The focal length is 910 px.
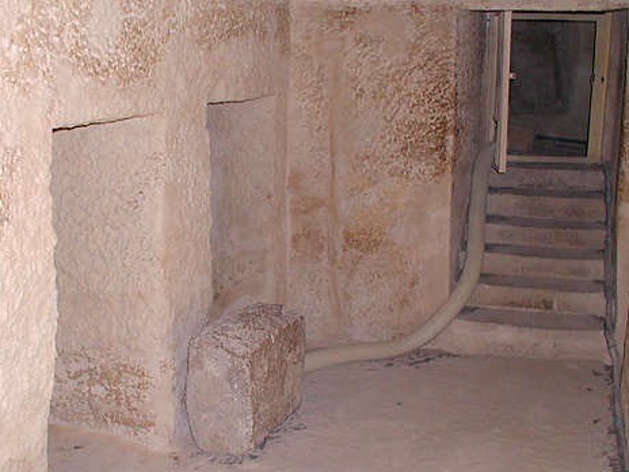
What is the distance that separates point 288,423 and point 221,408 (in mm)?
604

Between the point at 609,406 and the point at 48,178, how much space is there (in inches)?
137

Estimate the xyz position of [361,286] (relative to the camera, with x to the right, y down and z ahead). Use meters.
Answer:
(0.31, 0.34, 6.11)

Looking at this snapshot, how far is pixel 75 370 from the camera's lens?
435 cm

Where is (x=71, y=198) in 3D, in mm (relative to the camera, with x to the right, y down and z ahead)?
(-1118, -171, 4156)

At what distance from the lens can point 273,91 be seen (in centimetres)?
545

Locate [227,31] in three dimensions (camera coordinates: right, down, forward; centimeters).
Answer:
(-44, -102, 457)

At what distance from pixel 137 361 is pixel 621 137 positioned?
11.2ft

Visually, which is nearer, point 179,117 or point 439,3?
point 179,117

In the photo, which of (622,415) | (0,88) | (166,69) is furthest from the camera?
(622,415)

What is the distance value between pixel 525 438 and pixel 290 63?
8.77 feet

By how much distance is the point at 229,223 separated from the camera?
560 cm

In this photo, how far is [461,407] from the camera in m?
5.13

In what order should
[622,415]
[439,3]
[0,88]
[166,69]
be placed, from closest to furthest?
[0,88], [166,69], [622,415], [439,3]

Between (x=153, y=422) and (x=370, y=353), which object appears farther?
(x=370, y=353)

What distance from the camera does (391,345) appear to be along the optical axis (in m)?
5.93

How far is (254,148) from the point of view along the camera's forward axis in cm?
554

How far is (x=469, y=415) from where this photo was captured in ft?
16.4

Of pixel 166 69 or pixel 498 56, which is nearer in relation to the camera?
pixel 166 69

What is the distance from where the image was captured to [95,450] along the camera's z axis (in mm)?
4292

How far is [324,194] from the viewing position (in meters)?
5.96

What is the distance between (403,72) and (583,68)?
741 cm

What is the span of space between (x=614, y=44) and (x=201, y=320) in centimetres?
483
